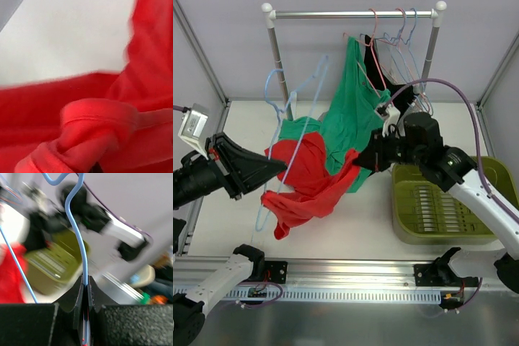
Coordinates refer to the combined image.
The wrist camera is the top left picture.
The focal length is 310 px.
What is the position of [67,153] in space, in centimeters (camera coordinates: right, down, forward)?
(-0.8, 2.7, 12.6)

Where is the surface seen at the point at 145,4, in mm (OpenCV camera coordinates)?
(94, -129, 520)

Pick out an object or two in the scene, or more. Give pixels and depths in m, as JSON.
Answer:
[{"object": "desk", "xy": [78, 7], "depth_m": 0.624}]

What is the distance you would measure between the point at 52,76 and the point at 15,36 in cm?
15.8

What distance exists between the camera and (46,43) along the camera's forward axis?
2.102 feet

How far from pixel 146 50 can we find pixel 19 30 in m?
0.345

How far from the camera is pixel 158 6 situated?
475 mm

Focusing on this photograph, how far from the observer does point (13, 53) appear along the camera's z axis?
0.689 meters

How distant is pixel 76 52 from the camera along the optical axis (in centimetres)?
59.1

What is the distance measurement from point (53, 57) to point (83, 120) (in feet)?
1.620

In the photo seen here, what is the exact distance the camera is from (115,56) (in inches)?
21.28

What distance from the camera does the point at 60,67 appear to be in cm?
60.2

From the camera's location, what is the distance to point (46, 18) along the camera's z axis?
0.663 m

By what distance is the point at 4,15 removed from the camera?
79.5 cm

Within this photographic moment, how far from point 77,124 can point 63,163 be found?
2.1cm
